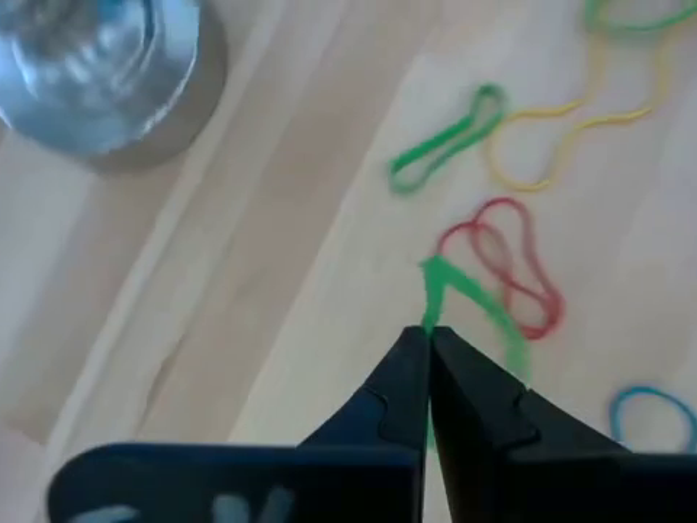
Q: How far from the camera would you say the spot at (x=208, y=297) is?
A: 26.3 cm
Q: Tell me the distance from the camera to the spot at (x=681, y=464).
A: 3.3 cm
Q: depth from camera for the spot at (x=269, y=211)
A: 26.2 cm
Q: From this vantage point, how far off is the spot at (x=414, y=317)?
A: 24.4 cm
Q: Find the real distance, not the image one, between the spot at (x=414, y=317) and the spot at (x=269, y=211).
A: 9.8 cm
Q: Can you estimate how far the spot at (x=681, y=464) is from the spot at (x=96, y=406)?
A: 29.4 cm
